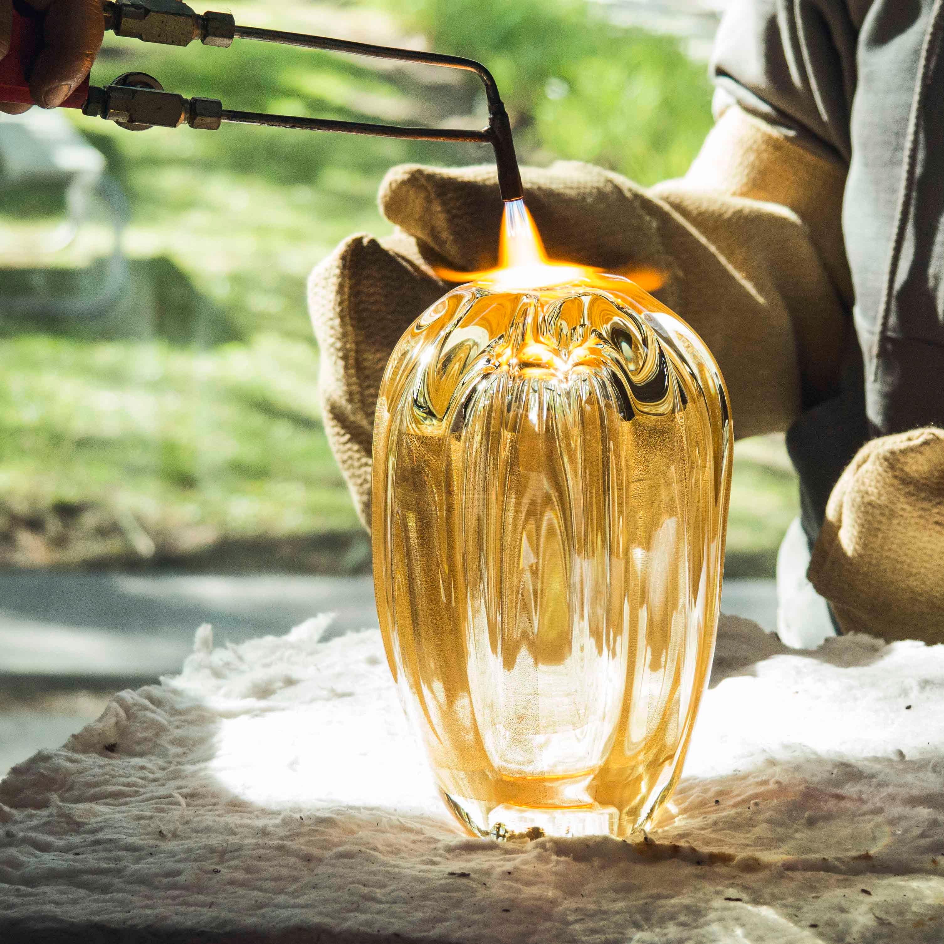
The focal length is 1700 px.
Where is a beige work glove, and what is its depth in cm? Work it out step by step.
Location: (607, 221)
Endpoints: (309, 300), (841, 247)
Size in the image = sqrt((841 - 309)^2 + (300 - 247)^2) = 535 px
Actual size ≈ 27.8 cm
Depth = focal length * actual size / size in the image = 1700 * 27.8 / 535 = 88.3 cm
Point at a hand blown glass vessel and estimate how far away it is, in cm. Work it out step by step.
Location: (552, 545)
Endpoints: (543, 261), (552, 833)
Size in the image = sqrt((552 - 543)^2 + (833 - 261)^2) = 572 px
Actual size ≈ 21.6 cm
Depth = focal length * actual size / size in the image = 1700 * 21.6 / 572 = 64.2 cm
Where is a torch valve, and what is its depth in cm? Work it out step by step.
Location: (150, 105)
Endpoints: (88, 97), (222, 115)
Size in the image = sqrt((222 - 88)^2 + (115 - 97)^2) = 135 px
Actual size ≈ 4.7 cm
Depth = focal length * actual size / size in the image = 1700 * 4.7 / 135 = 59.2 cm
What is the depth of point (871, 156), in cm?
86.3
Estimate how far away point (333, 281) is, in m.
0.791
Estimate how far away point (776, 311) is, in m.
0.915
